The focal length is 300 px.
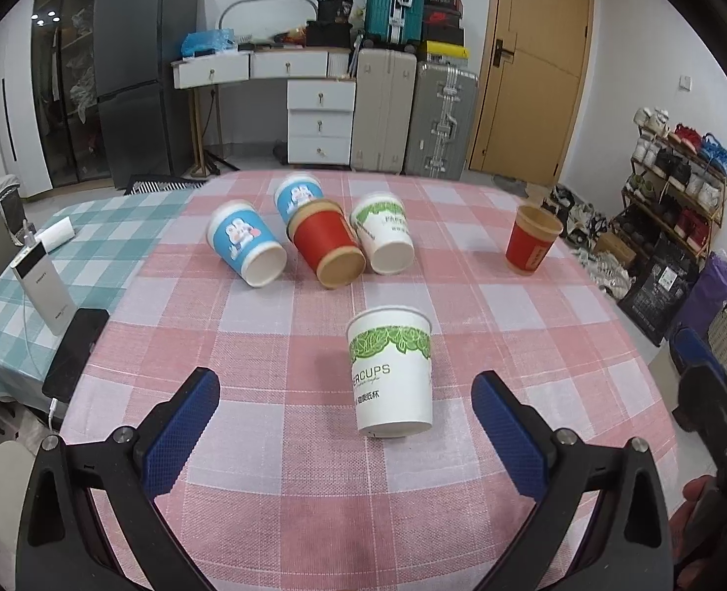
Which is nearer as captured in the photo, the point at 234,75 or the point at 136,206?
the point at 136,206

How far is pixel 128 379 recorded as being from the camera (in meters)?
0.220

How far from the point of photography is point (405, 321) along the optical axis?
0.736 ft

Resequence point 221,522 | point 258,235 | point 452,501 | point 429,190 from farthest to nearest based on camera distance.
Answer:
point 429,190, point 258,235, point 452,501, point 221,522

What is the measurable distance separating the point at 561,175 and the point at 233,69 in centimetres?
279.0

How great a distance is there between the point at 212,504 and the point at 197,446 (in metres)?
0.051

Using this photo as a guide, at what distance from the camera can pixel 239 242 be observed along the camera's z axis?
302 millimetres

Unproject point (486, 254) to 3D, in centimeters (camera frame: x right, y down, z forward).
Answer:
(18.9, -6.1, 43.7)

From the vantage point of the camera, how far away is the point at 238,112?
5.616 ft

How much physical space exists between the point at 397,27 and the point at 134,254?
160.6 cm

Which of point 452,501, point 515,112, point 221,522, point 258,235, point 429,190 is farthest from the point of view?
point 515,112

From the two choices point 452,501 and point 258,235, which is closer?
point 452,501

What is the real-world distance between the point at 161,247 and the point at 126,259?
0.683ft

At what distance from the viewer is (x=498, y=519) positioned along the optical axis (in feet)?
0.575

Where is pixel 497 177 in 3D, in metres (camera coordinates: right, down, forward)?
(1.136, -0.977, 2.235)

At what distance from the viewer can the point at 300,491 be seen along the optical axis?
186 millimetres

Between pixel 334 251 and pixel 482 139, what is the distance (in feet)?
7.596

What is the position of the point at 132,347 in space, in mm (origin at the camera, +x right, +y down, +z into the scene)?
(-238, 57, 245)

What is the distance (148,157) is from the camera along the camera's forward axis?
1389 mm

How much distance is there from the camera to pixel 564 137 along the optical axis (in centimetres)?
200.8

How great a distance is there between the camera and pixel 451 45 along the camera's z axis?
1.245m

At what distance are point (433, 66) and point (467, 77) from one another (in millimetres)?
197

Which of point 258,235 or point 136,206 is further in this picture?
point 136,206
